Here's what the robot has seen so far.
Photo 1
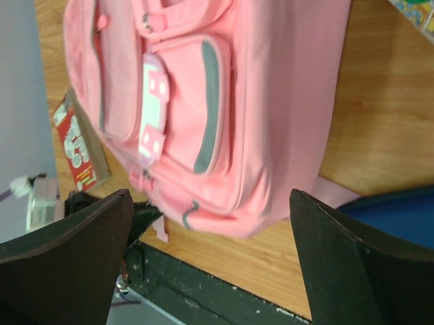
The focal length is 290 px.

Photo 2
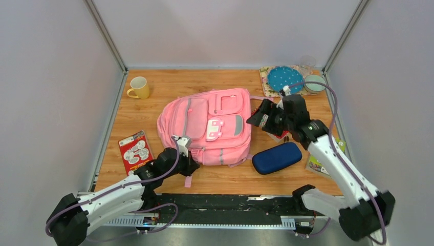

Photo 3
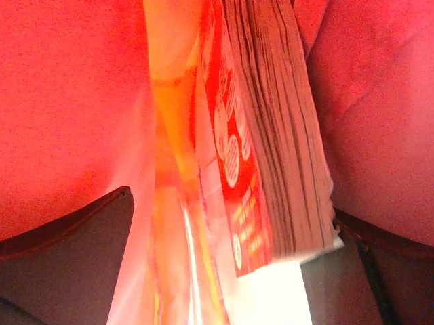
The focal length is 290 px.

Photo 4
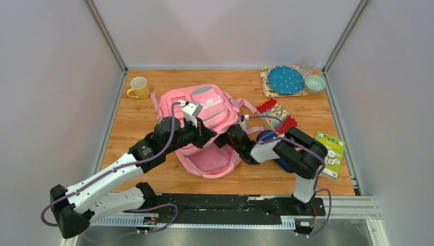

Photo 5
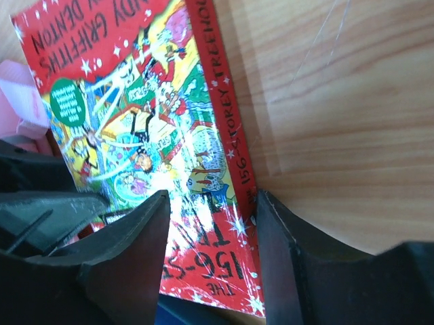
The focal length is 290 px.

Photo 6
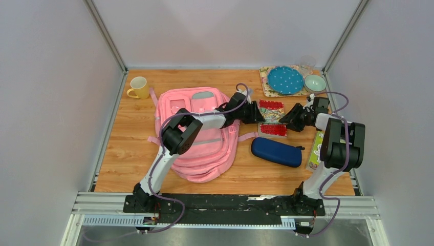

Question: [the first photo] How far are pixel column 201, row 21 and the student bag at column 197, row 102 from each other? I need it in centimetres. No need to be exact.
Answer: About 6 centimetres

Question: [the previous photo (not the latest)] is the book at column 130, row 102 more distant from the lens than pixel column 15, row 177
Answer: No

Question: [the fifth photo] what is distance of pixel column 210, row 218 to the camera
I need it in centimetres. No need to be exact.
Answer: About 15 centimetres

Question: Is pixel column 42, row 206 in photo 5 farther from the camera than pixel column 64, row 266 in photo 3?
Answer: Yes

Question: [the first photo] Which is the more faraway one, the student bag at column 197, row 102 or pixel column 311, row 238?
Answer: The student bag at column 197, row 102

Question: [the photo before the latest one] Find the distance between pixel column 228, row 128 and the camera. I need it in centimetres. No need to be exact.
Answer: About 14 centimetres

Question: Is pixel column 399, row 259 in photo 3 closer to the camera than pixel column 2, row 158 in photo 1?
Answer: Yes

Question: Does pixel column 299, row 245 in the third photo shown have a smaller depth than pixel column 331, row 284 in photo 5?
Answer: No

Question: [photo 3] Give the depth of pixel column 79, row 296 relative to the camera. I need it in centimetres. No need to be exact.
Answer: About 7 centimetres

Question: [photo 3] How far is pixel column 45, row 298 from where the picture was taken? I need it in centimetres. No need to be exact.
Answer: About 6 centimetres

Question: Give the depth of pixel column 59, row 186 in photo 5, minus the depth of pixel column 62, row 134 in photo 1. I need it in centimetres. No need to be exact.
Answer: -41 centimetres

